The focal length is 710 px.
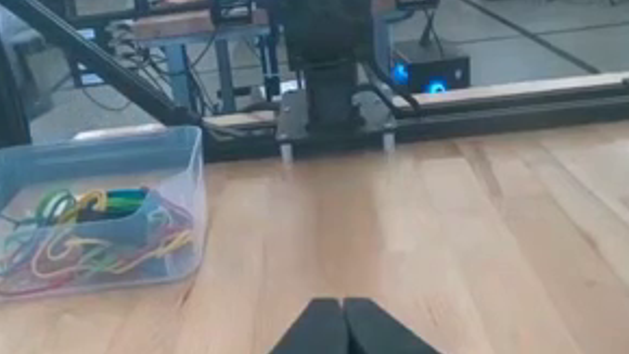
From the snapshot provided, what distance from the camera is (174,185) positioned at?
50.8 centimetres

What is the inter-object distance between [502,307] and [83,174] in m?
0.372

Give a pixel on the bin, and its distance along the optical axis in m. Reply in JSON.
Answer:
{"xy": [170, 187], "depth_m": 0.505}

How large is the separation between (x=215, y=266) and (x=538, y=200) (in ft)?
0.894

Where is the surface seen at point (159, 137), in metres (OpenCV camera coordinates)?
(-0.134, -0.033, 0.601)

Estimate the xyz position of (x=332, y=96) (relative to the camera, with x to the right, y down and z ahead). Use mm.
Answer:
(18, -82, 745)

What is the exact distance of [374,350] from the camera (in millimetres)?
87

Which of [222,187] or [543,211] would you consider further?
[222,187]

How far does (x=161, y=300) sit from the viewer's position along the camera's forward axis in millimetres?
490

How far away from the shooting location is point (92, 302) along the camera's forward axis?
0.496m

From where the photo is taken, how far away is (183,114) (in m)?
0.738

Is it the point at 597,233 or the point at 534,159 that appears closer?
the point at 597,233

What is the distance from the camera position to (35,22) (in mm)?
711

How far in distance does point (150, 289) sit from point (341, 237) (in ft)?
0.511

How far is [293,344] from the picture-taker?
0.290 feet

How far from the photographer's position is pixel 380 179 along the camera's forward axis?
67.5 centimetres

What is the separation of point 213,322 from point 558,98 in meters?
0.517

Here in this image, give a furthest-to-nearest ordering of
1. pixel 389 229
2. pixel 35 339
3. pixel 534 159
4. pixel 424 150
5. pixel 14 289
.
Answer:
pixel 424 150 → pixel 534 159 → pixel 389 229 → pixel 14 289 → pixel 35 339
